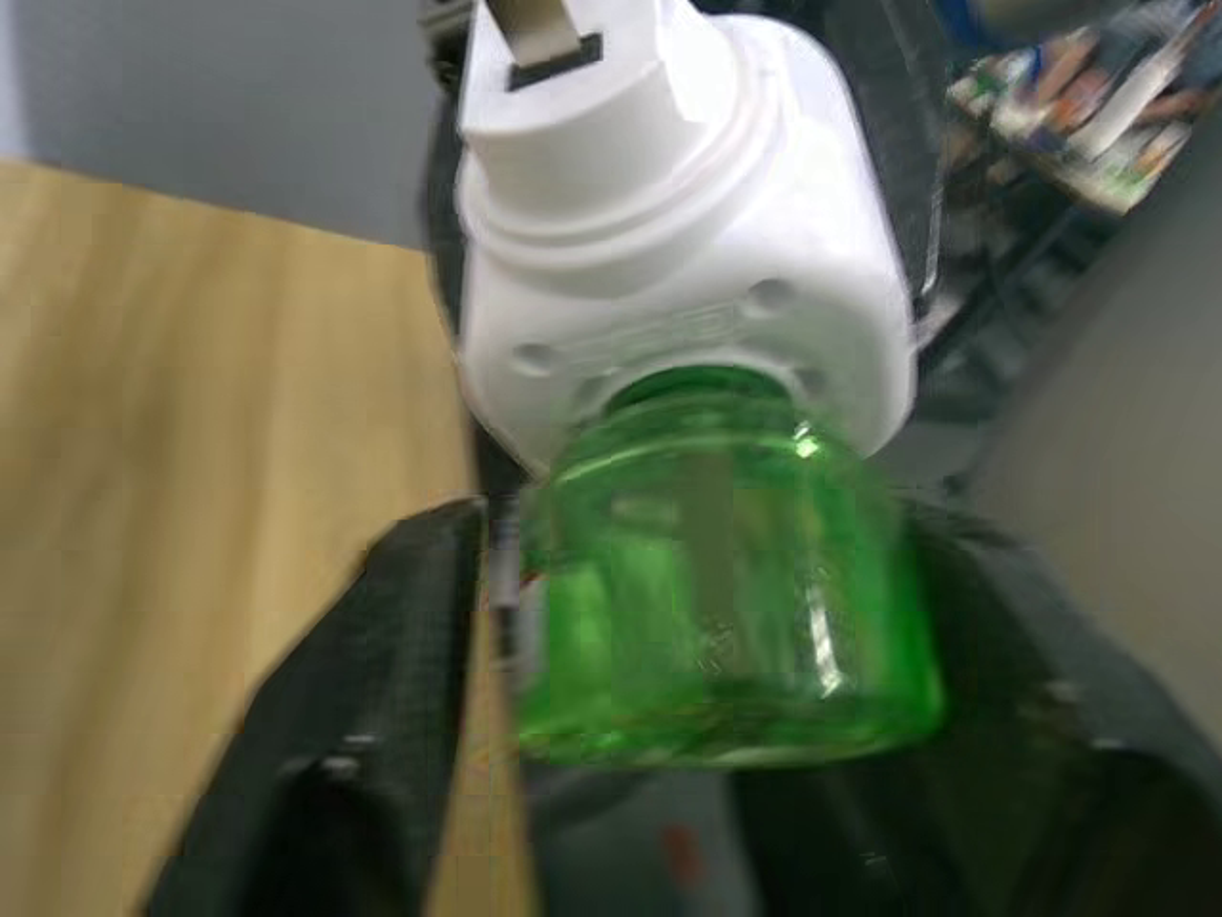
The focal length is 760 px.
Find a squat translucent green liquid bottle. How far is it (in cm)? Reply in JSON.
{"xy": [737, 583], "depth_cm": 6.8}
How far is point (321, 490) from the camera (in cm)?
36.6
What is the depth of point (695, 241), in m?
0.073
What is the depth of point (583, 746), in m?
0.073
